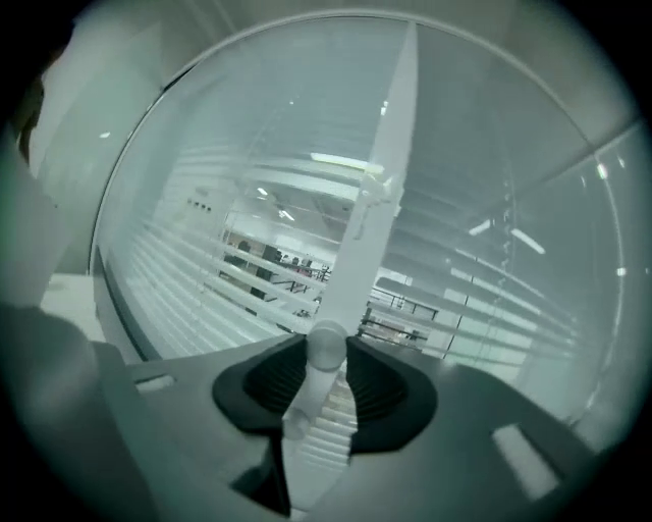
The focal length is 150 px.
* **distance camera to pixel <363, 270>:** 4.1 inches
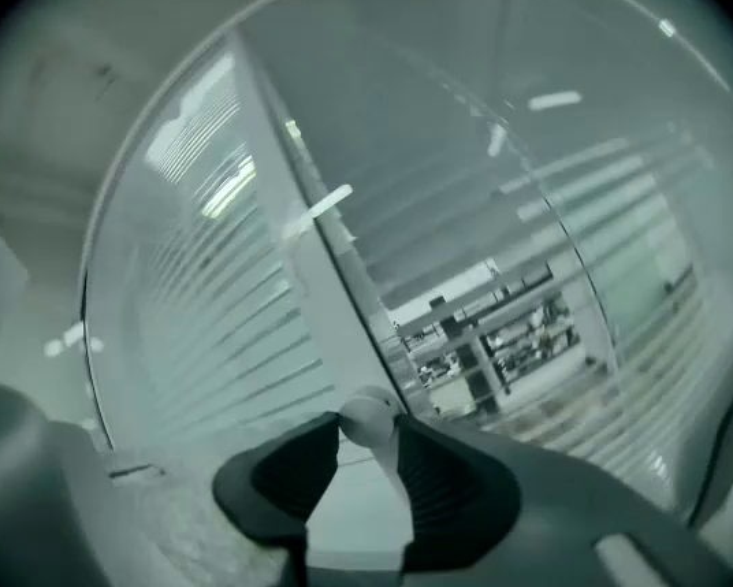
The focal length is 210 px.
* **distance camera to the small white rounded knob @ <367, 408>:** 3.8 inches
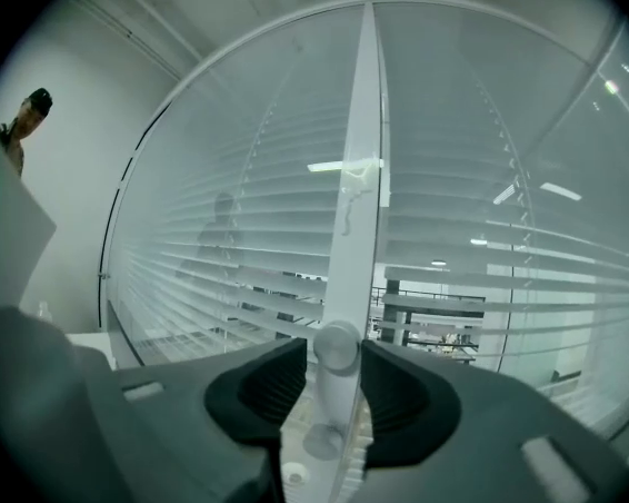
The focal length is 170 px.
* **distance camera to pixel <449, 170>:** 4.4 inches
